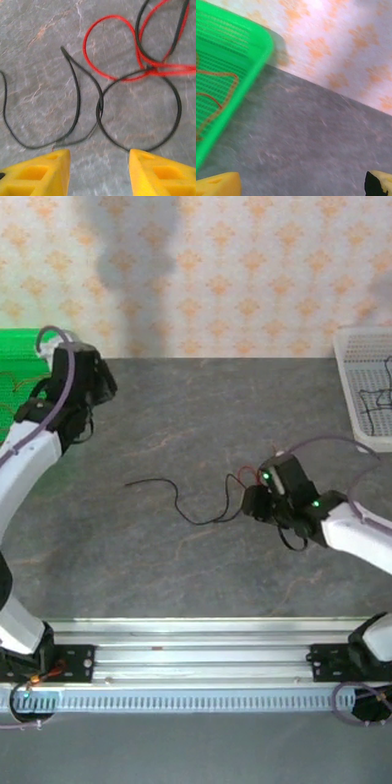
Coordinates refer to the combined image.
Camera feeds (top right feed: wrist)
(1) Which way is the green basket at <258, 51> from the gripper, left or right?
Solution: left
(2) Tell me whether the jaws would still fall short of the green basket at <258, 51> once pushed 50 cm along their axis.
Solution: nope
